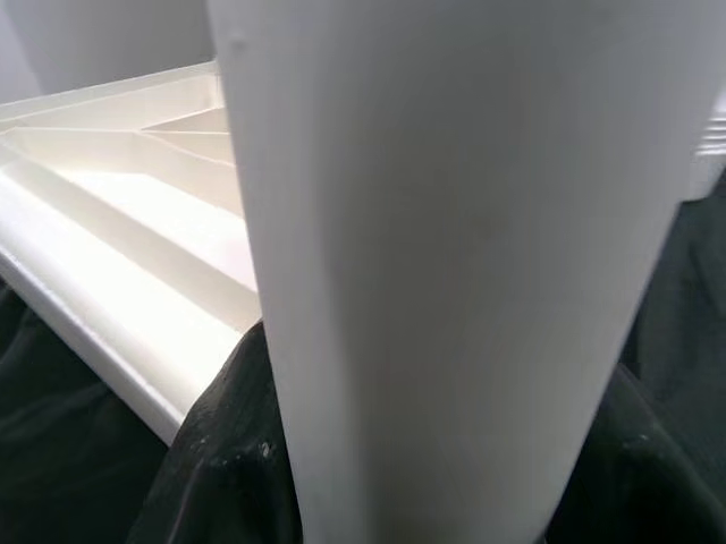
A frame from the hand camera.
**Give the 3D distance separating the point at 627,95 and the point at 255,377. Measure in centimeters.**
5.7 cm

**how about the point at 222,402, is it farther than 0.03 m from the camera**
Yes

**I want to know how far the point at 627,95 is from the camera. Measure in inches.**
2.0 in

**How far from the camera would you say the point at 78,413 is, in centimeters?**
17.5 cm

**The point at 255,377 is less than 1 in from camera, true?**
No

